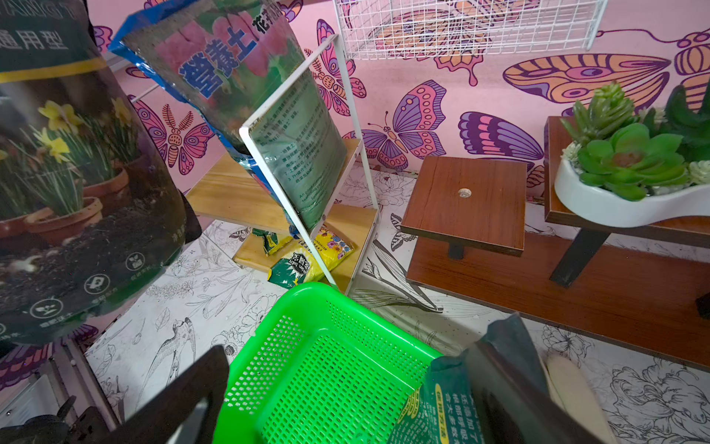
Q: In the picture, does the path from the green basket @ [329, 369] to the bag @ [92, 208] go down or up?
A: Up.
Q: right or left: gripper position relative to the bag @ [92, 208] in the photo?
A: Right.
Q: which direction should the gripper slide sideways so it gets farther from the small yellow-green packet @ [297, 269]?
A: Right.
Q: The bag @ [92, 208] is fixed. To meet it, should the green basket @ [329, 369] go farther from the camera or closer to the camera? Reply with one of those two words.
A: Closer.
